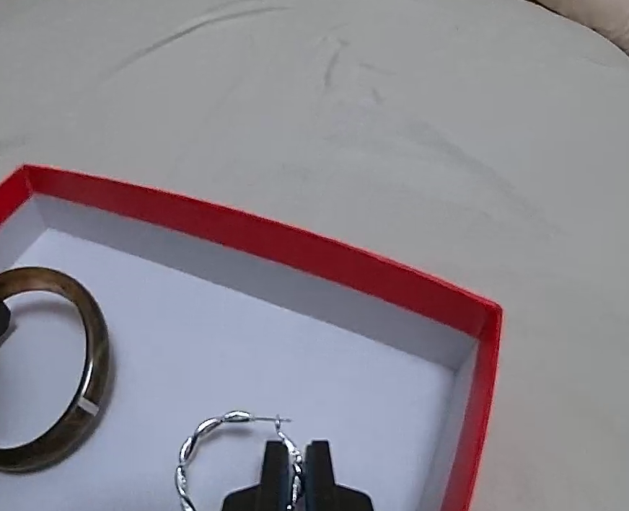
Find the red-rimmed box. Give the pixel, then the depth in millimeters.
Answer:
[476, 415], 104 millimeters

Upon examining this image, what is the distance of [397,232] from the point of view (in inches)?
8.06

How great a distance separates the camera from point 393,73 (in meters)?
0.34

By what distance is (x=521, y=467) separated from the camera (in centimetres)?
13.0

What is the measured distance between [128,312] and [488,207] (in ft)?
0.61

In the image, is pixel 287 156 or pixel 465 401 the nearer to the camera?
pixel 465 401

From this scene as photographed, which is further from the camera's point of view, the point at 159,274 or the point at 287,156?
the point at 287,156

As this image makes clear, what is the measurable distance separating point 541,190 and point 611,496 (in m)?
0.18

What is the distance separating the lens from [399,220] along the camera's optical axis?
0.21m

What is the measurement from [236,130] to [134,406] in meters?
0.18

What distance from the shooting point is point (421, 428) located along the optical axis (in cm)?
13.0

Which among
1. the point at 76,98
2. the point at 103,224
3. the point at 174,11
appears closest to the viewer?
the point at 103,224

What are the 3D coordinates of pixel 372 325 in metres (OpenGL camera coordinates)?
(0.020, -0.024, -0.150)

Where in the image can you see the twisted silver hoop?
[187, 465]

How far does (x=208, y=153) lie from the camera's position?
0.778ft

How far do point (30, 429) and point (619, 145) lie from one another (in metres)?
0.47

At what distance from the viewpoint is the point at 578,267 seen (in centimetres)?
20.6

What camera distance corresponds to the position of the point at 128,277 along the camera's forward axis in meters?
0.17

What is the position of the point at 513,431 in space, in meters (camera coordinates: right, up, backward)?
(0.073, -0.061, -0.140)
